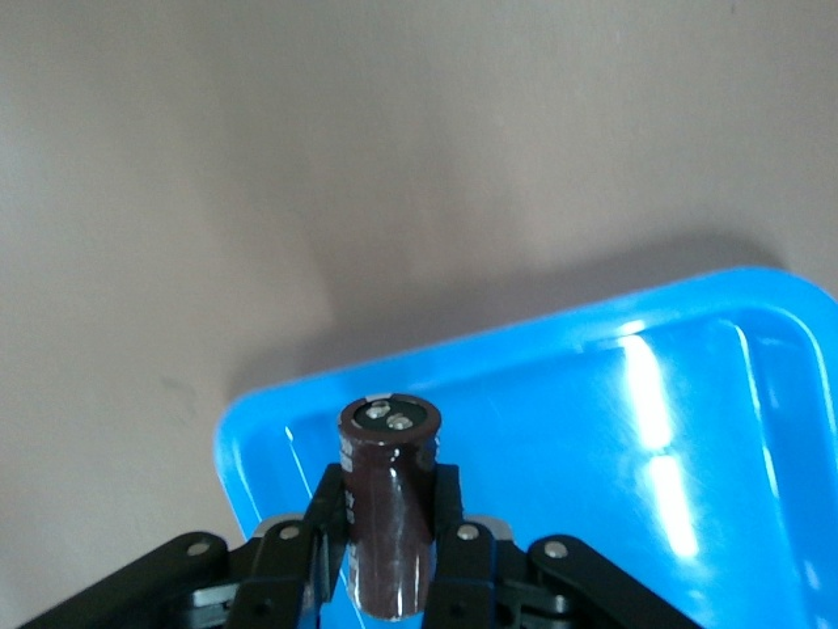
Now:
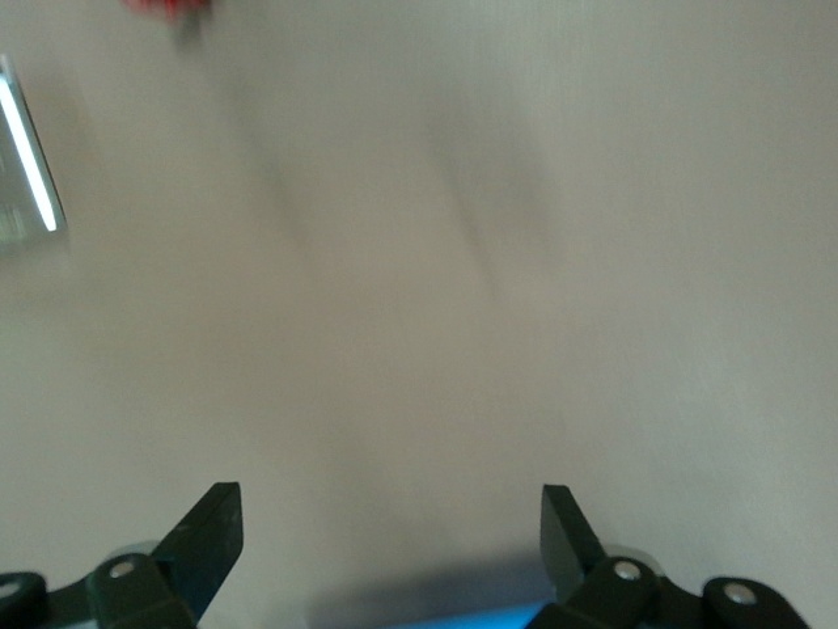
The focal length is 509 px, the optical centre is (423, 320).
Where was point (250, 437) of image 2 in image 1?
[241, 67]
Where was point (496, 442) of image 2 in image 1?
[622, 48]
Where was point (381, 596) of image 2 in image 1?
[411, 321]
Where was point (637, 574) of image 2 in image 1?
on the gripper
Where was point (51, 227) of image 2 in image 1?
out of view
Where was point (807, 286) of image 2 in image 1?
out of view
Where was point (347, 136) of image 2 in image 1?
out of view
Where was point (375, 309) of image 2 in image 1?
out of view
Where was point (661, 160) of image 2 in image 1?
out of view
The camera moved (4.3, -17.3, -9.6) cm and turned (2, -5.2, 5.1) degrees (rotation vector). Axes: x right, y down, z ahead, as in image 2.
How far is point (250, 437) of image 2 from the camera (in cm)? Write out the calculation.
Same point in image 1: (241, 67)
Lens distortion: small
Without the rotation = (241, 67) rotated by (-2, 5.2, -5.1) degrees = (274, 110)
Disparity in y = 110 - 437 = -327 px
Pixels from centre = 110 - 320 = -210 px
Depth = (focal length * move down - pixels from centre * move ahead) / disparity = (509 * (-17.3) - (-210) * (-9.6)) / (-327) = (-8805.7 - 2016) / (-327) = -10821.7 / (-327) = 33.1 cm
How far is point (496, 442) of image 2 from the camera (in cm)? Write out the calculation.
Same point in image 1: (622, 48)
Lens distortion: small
Without the rotation = (622, 48) rotated by (-2, 5.2, -5.1) degrees = (648, 42)
Disparity in y = 42 - 442 = -400 px
Pixels from centre = 42 - 320 = -278 px
Depth = (focal length * move down - pixels from centre * move ahead) / disparity = (509 * (-17.3) - (-278) * (-9.6)) / (-400) = (-8805.7 - 2668.8) / (-400) = -11474.5 / (-400) = 28.7 cm
